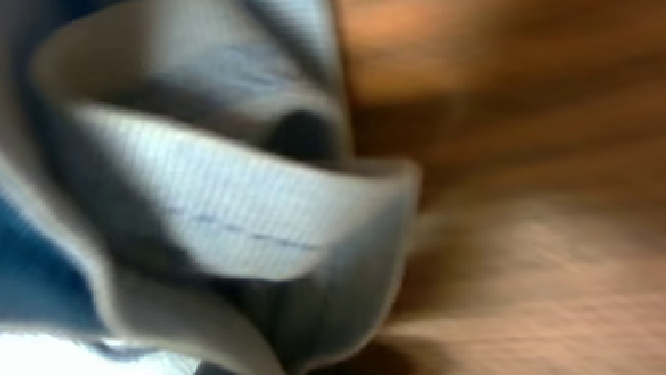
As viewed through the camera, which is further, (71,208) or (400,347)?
(400,347)

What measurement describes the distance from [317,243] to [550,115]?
35 millimetres

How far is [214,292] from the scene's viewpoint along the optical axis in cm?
8.2

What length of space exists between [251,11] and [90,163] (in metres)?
0.03

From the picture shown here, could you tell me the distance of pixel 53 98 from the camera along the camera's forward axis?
6.4cm

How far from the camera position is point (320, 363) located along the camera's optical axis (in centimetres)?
7.5

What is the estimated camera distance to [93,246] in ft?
0.24

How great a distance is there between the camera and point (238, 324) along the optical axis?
8.2cm

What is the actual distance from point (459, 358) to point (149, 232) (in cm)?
5.7

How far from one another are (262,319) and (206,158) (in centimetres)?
3.1

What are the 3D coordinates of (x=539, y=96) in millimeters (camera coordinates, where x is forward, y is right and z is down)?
(64, 24, -11)

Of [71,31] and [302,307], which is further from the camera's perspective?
[302,307]

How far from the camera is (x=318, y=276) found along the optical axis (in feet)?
0.27

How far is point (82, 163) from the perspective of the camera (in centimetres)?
6.9

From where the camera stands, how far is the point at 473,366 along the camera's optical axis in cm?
9.4

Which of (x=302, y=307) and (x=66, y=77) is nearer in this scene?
(x=66, y=77)

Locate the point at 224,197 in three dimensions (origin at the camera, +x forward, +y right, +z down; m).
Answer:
(0.071, -0.015, 0.001)

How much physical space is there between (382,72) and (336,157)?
1.3 centimetres

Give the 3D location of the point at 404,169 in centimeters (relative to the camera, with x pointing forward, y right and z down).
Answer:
(7.3, 1.0, -0.2)

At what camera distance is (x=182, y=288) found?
80 mm
